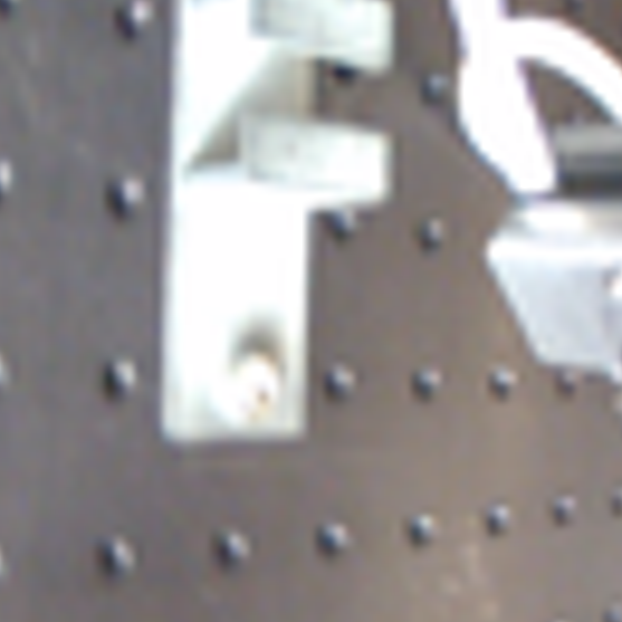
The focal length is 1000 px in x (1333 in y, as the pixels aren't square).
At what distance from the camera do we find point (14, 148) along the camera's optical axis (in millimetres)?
167

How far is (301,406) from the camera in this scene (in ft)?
0.666

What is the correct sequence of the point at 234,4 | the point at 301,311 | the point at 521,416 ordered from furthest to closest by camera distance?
1. the point at 521,416
2. the point at 301,311
3. the point at 234,4

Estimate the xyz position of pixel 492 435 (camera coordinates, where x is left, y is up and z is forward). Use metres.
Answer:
(-0.043, -0.022, 0.236)

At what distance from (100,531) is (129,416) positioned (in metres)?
0.017

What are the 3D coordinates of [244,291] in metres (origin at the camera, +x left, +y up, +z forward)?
(0.013, 0.003, 0.191)

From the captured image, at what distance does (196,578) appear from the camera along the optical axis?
0.189 metres

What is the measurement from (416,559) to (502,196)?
68mm

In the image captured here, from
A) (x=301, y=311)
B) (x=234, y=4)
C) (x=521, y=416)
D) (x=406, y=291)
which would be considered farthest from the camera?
(x=521, y=416)

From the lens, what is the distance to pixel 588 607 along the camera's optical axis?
0.853 feet

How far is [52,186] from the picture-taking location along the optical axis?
0.171 meters

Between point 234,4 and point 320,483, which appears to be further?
point 320,483

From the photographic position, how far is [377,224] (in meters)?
0.214

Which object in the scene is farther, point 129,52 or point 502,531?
point 502,531

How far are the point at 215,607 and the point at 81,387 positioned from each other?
1.71 inches

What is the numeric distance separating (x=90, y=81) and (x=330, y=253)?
5.8 cm

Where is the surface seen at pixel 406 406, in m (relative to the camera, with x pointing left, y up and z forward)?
(-0.021, -0.016, 0.220)

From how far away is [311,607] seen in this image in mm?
205

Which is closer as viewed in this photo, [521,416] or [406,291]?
[406,291]

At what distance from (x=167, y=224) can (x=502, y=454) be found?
9.8cm

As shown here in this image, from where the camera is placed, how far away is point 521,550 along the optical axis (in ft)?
0.798

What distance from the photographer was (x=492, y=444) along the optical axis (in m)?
0.236

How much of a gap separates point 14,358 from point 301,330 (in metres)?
0.059
